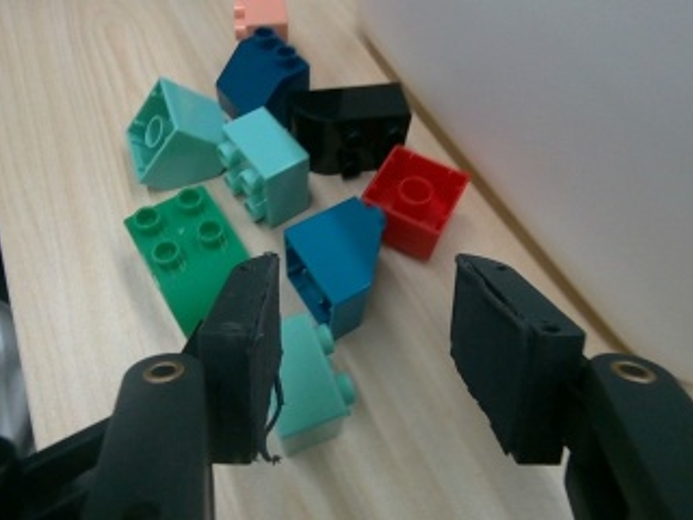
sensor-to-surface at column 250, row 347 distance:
72 mm.
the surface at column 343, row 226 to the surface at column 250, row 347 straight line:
86 mm.
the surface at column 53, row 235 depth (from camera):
179 mm.
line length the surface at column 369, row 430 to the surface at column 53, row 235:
141 mm.
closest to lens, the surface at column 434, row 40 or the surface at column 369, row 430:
The surface at column 369, row 430.
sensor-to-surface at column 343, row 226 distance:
154 mm.
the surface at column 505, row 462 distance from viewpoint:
150 mm.
